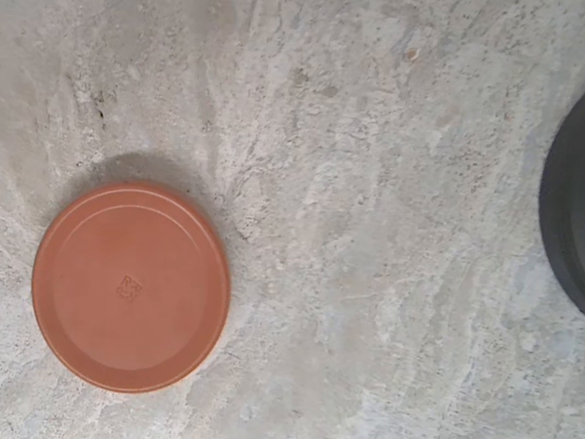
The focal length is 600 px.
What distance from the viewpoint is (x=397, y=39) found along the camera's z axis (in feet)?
0.89

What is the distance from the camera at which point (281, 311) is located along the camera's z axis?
26.9 centimetres

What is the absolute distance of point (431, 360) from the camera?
11.08 inches

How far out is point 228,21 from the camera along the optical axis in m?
0.26

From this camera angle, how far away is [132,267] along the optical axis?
23.8 centimetres

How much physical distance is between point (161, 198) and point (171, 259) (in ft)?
0.08

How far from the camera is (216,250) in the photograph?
244 millimetres

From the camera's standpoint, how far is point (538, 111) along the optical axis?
0.28 metres

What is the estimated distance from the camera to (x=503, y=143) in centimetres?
28.2

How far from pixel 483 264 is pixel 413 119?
2.46 inches

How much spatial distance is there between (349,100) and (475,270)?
8.4 cm

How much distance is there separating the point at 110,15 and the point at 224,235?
0.10 m

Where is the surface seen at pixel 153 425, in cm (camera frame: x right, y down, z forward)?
(-6.2, 8.5, 26.0)

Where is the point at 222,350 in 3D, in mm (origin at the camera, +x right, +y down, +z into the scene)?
(-32, 54, 265)

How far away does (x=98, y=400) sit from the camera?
255mm

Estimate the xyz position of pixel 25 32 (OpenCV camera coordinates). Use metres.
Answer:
(-0.114, -0.075, 0.241)
